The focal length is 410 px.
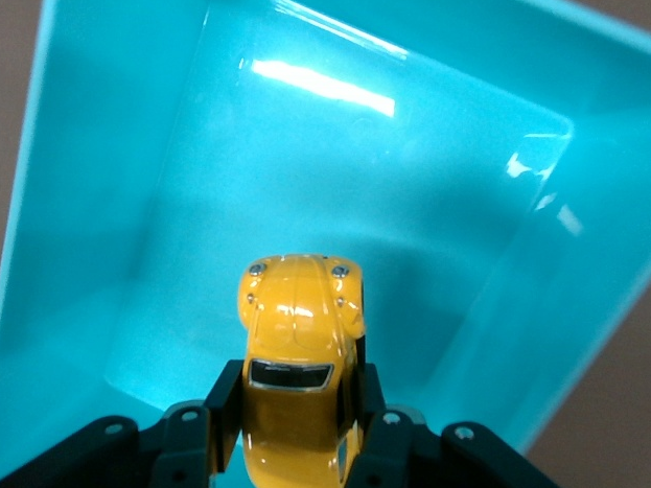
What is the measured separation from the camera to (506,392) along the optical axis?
0.701 ft

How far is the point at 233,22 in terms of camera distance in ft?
0.778

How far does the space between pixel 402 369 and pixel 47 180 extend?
0.233m

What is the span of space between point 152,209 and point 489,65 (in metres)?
0.221

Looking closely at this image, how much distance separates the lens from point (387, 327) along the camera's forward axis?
271 mm

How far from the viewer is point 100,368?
295mm

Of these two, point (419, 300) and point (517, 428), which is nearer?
point (517, 428)

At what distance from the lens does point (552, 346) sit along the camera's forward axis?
19.3cm

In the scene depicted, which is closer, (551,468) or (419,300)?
(419,300)

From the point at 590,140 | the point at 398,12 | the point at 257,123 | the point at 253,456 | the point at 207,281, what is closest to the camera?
the point at 253,456

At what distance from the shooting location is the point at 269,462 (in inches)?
5.63

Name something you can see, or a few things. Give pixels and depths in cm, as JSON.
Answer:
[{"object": "car", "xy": [297, 335], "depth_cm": 14.0}]

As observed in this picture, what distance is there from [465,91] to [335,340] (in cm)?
16.9

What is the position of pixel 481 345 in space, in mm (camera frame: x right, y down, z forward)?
(96, 62, 248)

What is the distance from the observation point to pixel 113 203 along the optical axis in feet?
0.757

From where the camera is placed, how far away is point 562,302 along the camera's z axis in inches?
7.70

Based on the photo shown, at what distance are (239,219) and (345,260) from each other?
0.129 metres

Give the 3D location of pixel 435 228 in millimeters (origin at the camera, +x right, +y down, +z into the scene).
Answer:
(68, -10, 251)
